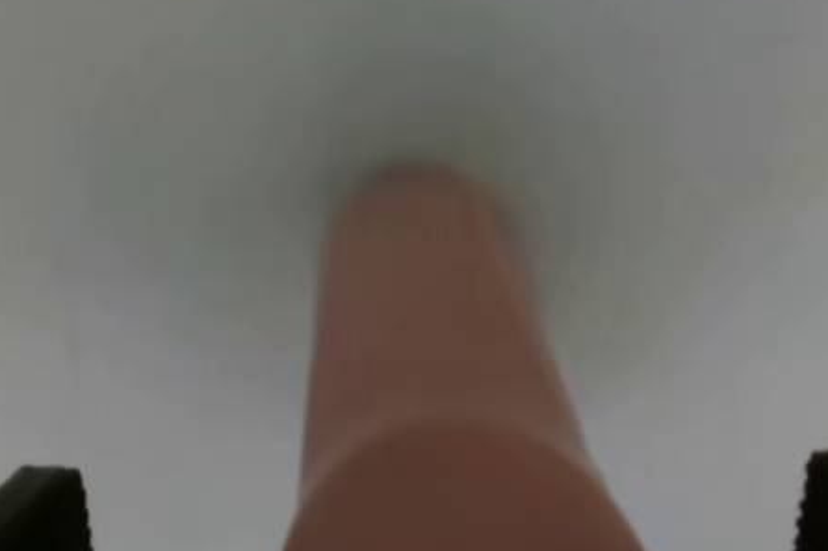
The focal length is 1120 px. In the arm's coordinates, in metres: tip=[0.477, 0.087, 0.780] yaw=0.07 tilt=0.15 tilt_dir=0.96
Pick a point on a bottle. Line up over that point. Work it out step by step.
Bottle: at (455, 451)
Where the gripper would land: (407, 325)
Offset right in the picture ≈ -0.003 m
Offset up in the picture ≈ 0.020 m (measured parallel to the ground, though from here the point appears below the landing spot)
Picture right, in the arm's axes = (cos(yaw), sin(yaw)) = (cos(0.07), sin(0.07)) = (0.998, 0.070)
Picture up, in the arm's axes = (-sin(yaw), cos(yaw)) = (-0.070, 0.998)
Move = offset right × picture right + offset up × picture up = -0.003 × (0.998, 0.070) + 0.020 × (-0.070, 0.998) = (-0.004, 0.020) m
Target = tip + move = (0.477, 0.087) + (-0.004, 0.020) = (0.473, 0.107) m
Distance to move = √((-0.004)² + 0.020²) = 0.02040 m
Lined up before moving (within 0.02 m)? 0.02040 ≥ 0.02, so no
